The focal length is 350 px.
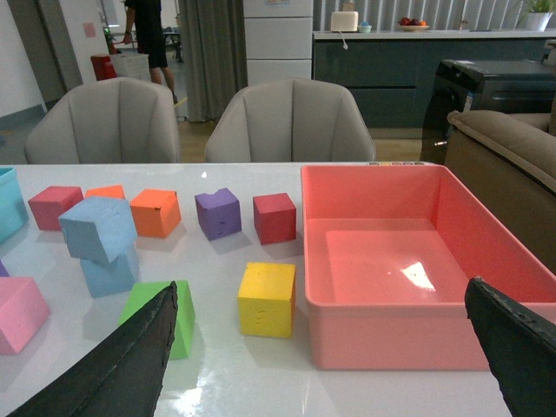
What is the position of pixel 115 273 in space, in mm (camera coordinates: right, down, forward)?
(-217, 81, 459)

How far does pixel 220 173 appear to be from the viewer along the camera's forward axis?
837mm

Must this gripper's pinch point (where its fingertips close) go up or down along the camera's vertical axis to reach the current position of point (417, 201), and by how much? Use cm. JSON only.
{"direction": "up", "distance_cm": 4.3}

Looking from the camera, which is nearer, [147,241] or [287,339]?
[287,339]

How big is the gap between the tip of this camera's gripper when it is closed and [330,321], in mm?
234

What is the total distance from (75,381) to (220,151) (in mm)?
931

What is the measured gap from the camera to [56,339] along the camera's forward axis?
40.9 cm

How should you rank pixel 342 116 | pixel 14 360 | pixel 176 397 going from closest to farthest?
pixel 176 397, pixel 14 360, pixel 342 116

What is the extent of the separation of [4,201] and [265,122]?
680 mm

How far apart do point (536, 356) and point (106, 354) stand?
9.2 cm

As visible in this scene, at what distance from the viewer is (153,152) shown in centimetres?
104.5

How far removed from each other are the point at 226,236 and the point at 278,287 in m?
0.228

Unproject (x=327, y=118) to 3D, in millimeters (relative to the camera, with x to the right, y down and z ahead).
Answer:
(146, -278, 1021)

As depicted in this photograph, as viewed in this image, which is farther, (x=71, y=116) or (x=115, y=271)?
(x=71, y=116)

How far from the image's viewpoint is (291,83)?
41.55 inches

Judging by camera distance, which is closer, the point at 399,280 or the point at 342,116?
the point at 399,280

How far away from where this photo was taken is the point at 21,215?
2.048ft

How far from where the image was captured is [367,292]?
470mm

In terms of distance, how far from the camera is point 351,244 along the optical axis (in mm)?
565

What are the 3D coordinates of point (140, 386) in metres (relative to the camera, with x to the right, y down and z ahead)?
(-0.032, 0.040, 0.078)

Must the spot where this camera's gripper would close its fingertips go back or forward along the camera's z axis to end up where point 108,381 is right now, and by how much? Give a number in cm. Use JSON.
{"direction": "back", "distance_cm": 3.4}

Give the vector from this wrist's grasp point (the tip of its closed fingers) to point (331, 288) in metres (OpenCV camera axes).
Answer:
(0.065, 0.083, 0.378)

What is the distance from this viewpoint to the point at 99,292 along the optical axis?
46.5 cm

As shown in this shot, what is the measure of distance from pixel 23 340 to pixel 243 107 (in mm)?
812

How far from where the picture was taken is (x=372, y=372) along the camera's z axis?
363mm

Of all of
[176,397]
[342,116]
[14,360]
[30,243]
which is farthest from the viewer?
[342,116]

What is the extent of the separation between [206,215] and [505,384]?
503mm
